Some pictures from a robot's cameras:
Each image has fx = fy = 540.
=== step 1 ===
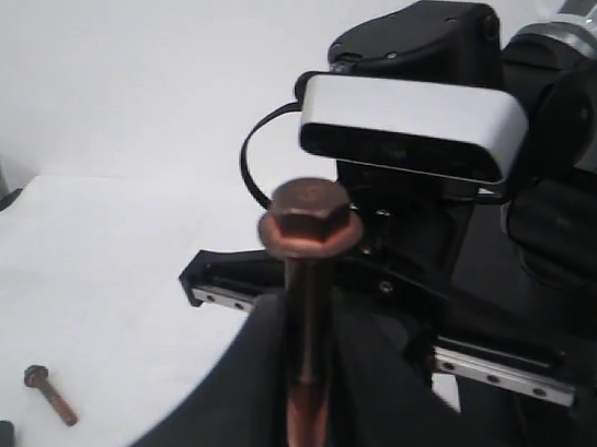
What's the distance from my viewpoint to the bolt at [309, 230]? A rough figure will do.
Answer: 96 millimeters
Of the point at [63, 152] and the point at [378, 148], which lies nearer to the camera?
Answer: The point at [378, 148]
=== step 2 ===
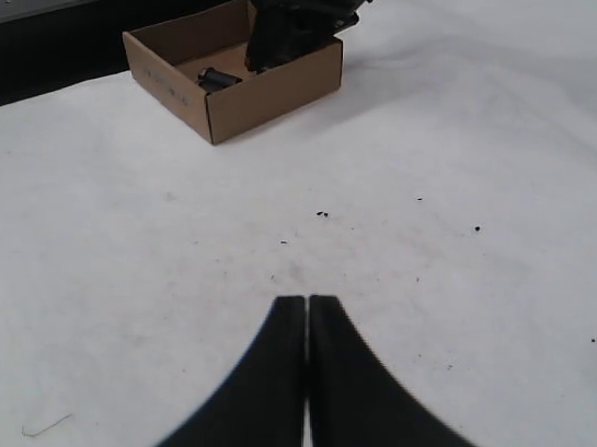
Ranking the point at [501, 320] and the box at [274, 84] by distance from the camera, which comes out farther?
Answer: The box at [274, 84]
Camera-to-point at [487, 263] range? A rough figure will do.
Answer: 349 millimeters
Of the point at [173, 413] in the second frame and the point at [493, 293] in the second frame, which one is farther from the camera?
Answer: The point at [493, 293] in the second frame
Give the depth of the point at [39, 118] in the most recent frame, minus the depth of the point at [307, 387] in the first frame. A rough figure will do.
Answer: 375 millimeters
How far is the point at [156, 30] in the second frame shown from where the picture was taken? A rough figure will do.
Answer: 521 millimeters
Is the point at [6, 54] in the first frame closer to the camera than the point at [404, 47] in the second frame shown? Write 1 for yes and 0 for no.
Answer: 0
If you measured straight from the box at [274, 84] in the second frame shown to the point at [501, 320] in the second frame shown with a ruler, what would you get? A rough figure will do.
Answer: 261 millimeters
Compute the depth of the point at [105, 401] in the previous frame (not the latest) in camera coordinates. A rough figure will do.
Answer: 449 millimeters
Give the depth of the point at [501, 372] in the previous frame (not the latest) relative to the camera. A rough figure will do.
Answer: 182 millimeters
